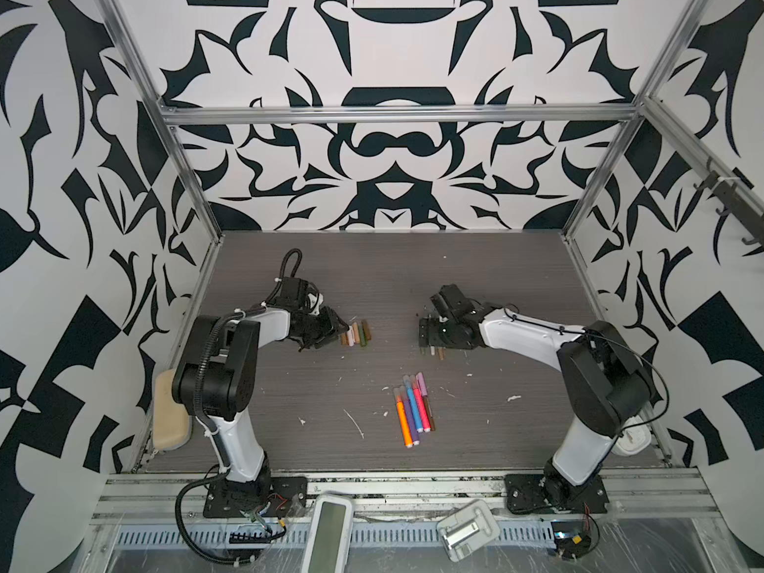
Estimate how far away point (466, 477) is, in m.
0.787
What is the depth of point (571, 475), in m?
0.630
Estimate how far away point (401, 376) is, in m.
0.916
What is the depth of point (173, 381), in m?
0.503
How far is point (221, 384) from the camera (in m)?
0.493
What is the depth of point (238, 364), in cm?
51.0
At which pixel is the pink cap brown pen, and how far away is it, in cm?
(423, 386), 89.3 cm
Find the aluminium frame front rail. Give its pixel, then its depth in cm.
(374, 496), 76.3 cm
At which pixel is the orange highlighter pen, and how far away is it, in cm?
(404, 425), 83.6 cm
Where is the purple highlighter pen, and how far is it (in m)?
(408, 413), 0.851 m
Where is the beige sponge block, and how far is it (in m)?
(168, 434), 0.801 m
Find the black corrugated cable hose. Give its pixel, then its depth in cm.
(221, 469), 61.9 cm
